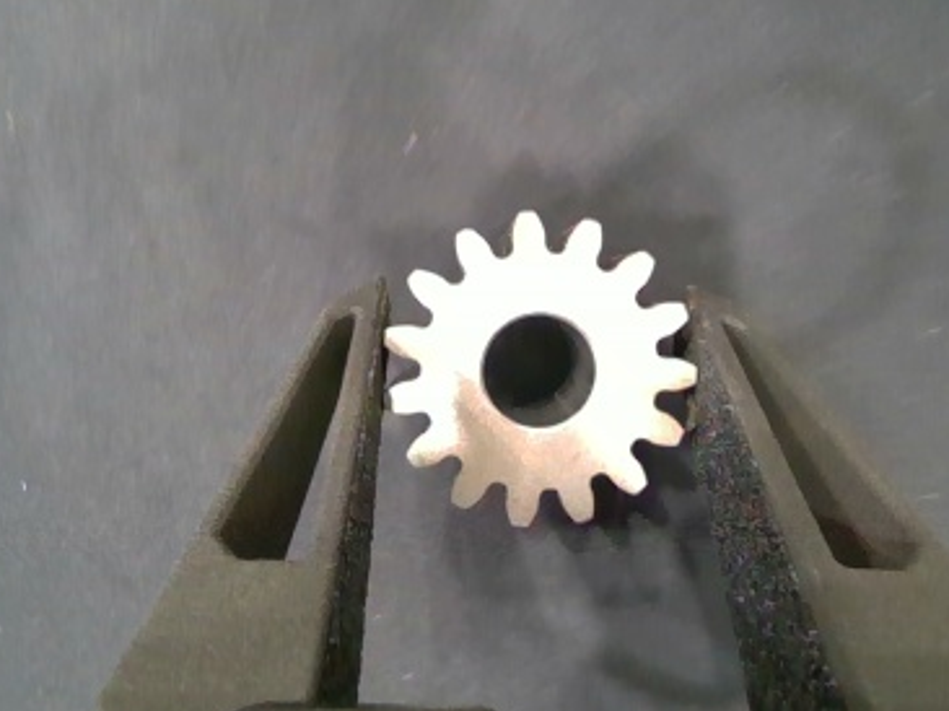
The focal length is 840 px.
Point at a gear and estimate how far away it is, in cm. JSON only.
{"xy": [584, 338], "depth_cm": 12.4}
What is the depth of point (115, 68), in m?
0.146
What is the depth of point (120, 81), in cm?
14.6
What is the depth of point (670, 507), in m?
0.149
